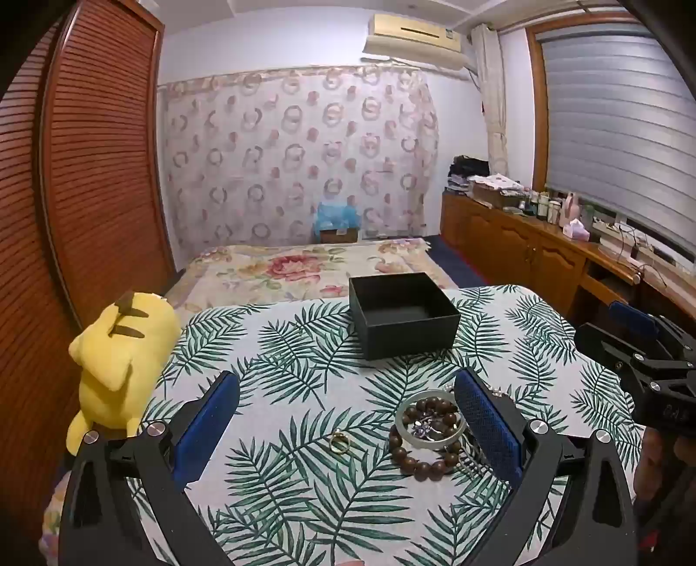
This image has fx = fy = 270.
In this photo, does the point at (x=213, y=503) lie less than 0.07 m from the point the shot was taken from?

no

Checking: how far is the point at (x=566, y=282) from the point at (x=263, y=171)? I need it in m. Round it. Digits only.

2.2

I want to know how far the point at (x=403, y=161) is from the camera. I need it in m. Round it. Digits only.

2.0

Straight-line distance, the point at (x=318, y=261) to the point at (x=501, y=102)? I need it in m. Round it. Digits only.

2.0

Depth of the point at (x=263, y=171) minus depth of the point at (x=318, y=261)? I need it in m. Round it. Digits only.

0.5

